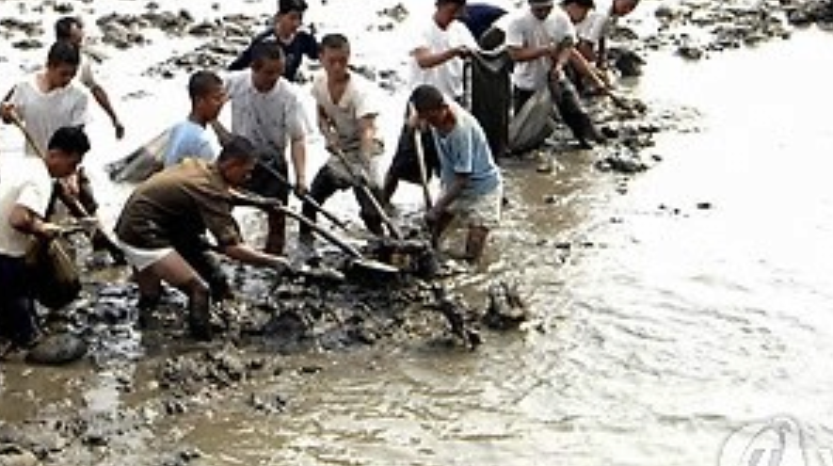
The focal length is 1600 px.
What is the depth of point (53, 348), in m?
8.195
